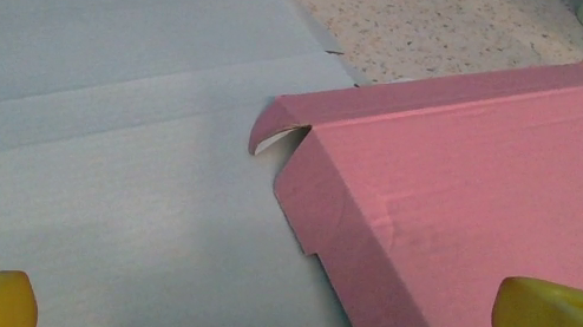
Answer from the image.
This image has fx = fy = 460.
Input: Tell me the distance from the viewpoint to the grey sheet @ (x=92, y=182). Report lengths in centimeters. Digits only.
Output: 17.3
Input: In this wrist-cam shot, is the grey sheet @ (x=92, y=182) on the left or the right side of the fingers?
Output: left
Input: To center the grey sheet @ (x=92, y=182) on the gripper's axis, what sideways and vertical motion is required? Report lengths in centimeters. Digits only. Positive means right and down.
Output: (-6.4, 2.3)
